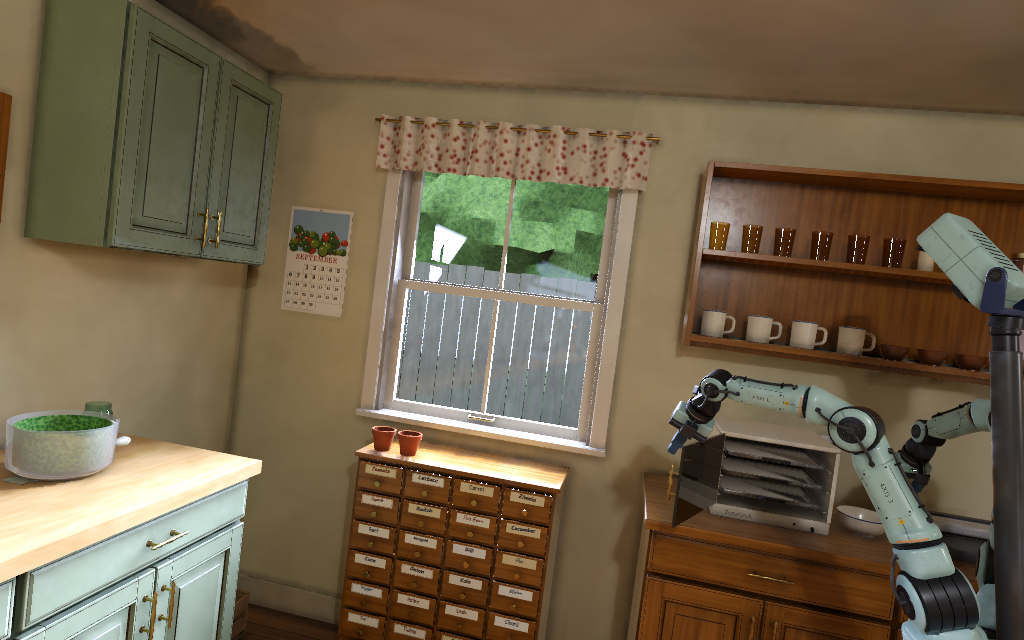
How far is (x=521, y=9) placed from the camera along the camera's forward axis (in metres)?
1.767

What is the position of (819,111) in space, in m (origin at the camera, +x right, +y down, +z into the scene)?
(1.095, -0.742, 2.209)

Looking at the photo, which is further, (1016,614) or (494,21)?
(494,21)

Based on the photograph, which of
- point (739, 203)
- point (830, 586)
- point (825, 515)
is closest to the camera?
point (830, 586)

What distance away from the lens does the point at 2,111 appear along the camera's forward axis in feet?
5.204

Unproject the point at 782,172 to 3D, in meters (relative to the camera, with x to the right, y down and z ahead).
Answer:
(0.909, -0.496, 2.085)

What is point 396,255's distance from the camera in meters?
2.539

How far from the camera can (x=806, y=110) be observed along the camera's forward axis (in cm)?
221.8

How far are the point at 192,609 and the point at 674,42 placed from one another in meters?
2.126

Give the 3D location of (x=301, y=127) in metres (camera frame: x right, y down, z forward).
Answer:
(-0.888, -0.812, 2.617)

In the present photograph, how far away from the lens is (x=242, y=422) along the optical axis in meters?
2.689

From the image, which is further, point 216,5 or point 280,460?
point 280,460

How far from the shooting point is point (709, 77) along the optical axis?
2090 mm

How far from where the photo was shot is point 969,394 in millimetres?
2124

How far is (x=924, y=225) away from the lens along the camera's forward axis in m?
2.137

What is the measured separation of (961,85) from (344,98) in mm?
2191

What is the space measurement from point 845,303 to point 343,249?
76.07 inches

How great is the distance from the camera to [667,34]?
71.25 inches

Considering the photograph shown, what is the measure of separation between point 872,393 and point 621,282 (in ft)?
3.143

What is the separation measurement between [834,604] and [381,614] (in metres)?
1.492

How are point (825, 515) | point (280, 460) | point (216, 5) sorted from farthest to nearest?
point (280, 460)
point (216, 5)
point (825, 515)

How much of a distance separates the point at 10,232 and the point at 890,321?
2720 mm

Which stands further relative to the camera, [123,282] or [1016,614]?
[123,282]
